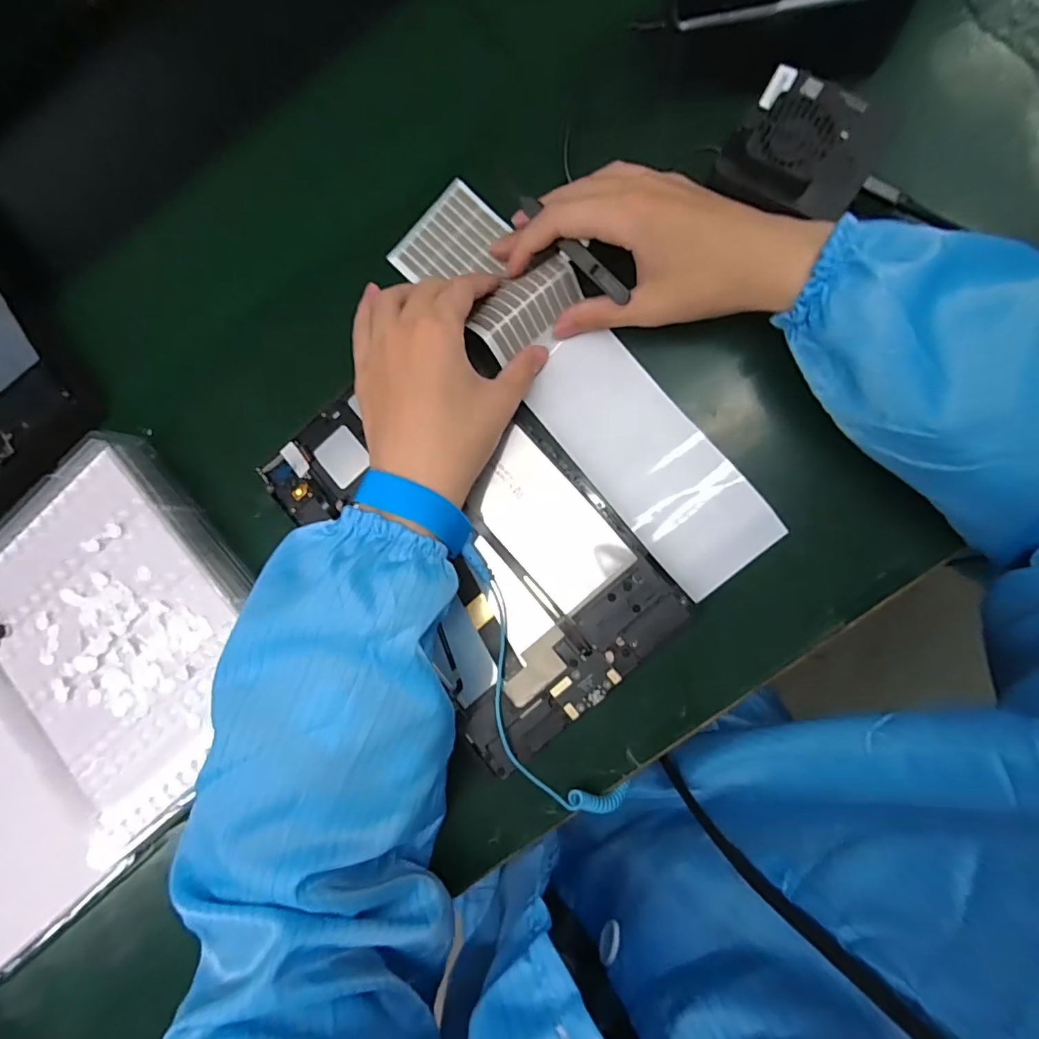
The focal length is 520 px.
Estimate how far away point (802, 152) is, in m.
0.270
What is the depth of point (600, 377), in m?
0.301
